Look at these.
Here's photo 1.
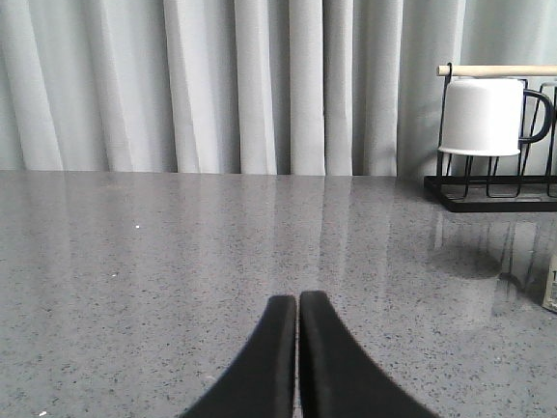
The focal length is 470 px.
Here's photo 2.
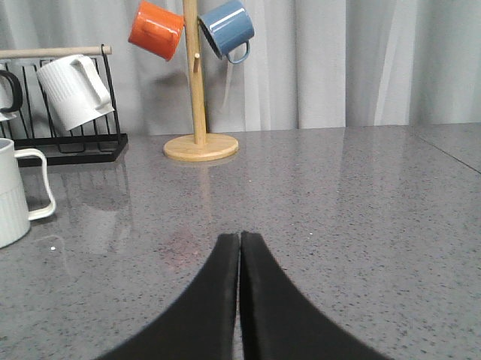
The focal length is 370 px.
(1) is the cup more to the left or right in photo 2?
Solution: Left.
